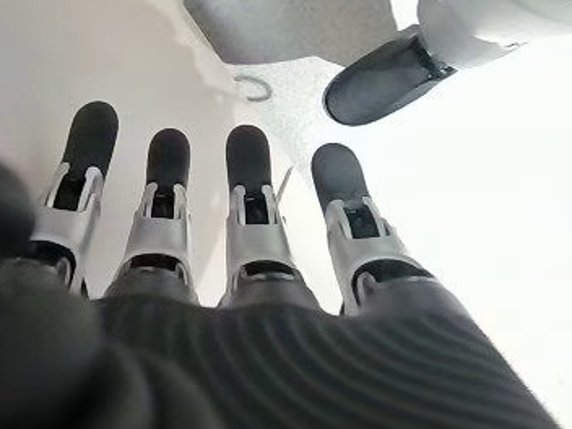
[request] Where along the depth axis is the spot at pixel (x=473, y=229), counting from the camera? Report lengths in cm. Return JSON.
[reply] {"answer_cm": 56.7}
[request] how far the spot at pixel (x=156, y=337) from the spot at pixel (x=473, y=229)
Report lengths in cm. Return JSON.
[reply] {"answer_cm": 54.2}
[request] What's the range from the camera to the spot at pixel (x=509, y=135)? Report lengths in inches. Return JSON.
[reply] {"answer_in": 21.2}
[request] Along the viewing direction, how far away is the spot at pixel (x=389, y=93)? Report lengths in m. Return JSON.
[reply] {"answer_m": 0.486}
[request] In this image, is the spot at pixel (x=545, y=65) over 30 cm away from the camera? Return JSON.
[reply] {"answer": true}
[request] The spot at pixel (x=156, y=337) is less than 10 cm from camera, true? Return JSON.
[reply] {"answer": true}
